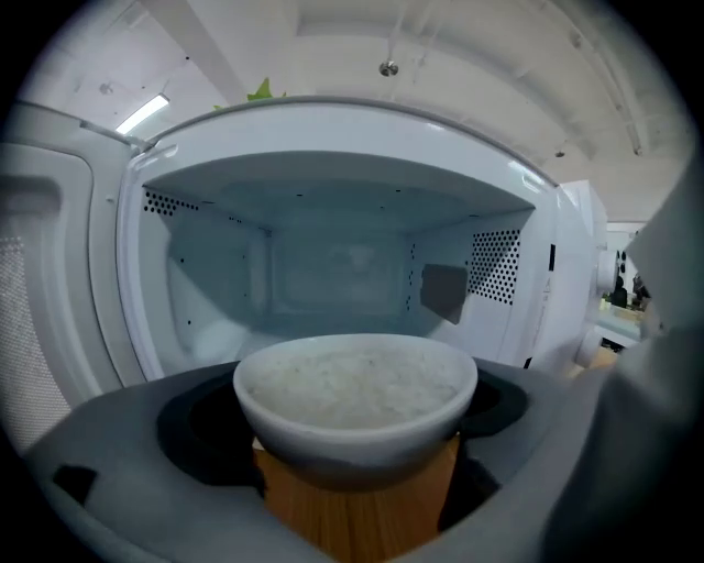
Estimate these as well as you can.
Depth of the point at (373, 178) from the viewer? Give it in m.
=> Relative to the camera, the point at (373, 178) sits at a depth of 0.086 m.
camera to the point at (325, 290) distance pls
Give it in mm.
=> From the lens, the point at (325, 290) is about 339 mm away.
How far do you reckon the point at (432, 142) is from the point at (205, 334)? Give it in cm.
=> Measured point to point, the point at (432, 142) and the point at (205, 334) are 25.1 cm apart.
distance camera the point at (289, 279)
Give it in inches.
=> The point at (289, 279) appears at a camera distance of 12.7 in.
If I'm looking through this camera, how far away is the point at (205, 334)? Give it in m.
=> Looking through the camera, the point at (205, 334) is about 0.142 m away.
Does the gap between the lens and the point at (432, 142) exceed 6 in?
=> No.
